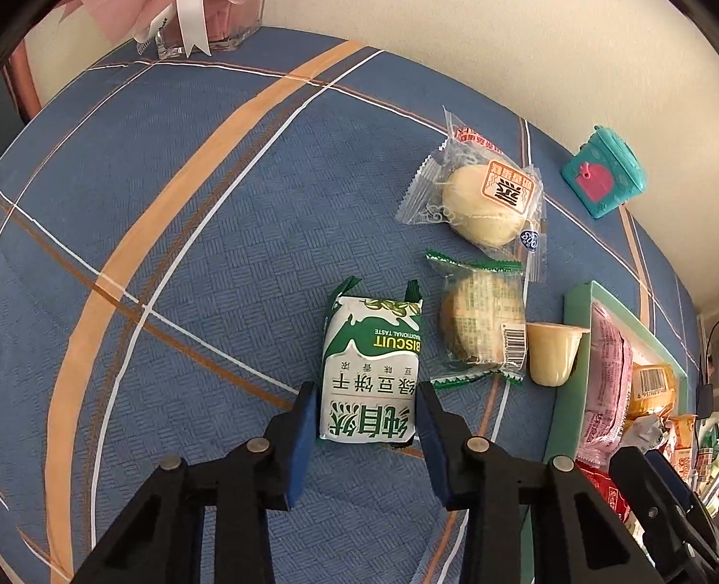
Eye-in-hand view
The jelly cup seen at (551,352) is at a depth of 14.2 cm.
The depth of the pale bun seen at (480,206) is 15.3 cm.
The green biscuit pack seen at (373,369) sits 11.3 cm from the camera.
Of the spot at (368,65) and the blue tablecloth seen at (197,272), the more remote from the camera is the spot at (368,65).
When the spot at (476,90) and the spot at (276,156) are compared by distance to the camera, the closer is the spot at (276,156).
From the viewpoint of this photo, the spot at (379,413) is 10.8 cm away.
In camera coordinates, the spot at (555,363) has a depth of 14.1 cm.
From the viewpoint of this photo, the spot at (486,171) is 15.0 cm away.
